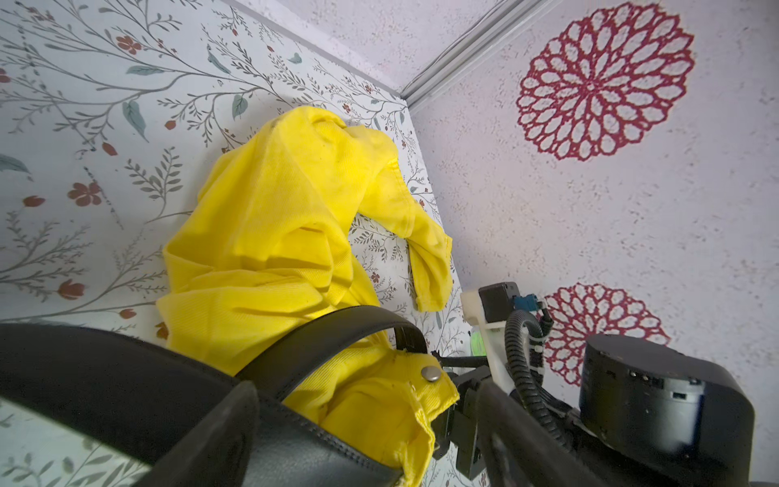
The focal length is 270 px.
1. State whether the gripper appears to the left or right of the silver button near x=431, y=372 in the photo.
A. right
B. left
B
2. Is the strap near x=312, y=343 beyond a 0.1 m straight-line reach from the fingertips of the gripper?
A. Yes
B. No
B
